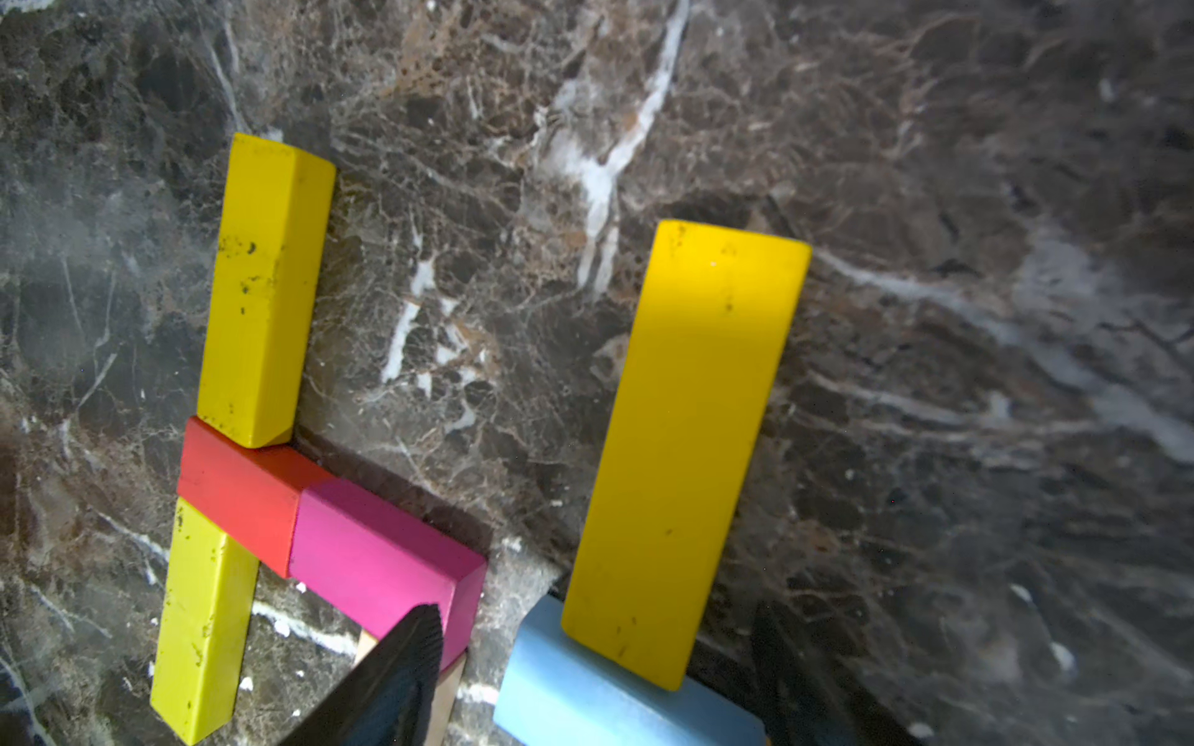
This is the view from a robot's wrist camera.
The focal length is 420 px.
The width across the yellow bar at (723,283) works out to 2.9cm.
Physically, the yellow bar at (723,283) is about 9.0cm in length.
In the comparison between the blue block at (569,697) and the red block at (242,485), the closer to the camera is the blue block.
